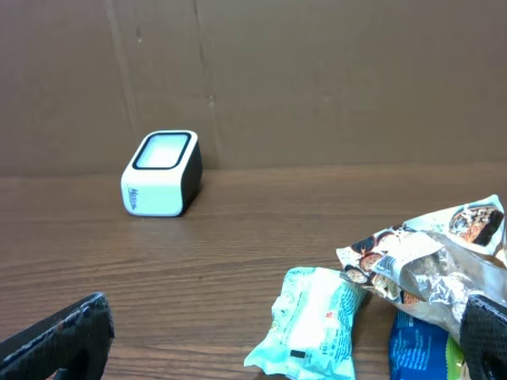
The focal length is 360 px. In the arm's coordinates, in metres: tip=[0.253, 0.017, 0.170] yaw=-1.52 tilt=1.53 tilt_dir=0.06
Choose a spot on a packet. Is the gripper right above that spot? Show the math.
Packet: at (303, 351)
Where the gripper would land: below the image
Error right in the image ≈ 0.002 m
Error up in the image ≈ 0.103 m
Image right, in the arm's axes = (cos(yaw), sin(yaw)) = (cos(-1.52), sin(-1.52)) = (0.051, -0.999)
Image up, in the arm's axes = (-sin(yaw), cos(yaw)) = (0.999, 0.051)
Move = error right × image right + error up × image up = 0.002 × (0.051, -0.999) + 0.103 × (0.999, 0.051) = (0.103, 0.003) m
New position = tip + move = (0.253, 0.017) + (0.103, 0.003) = (0.356, 0.020) m
Distance to move = √(0.103² + 0.003²) = 0.103 m
Lined up (within 0.02 m)? 0.103 ≥ 0.02, so no
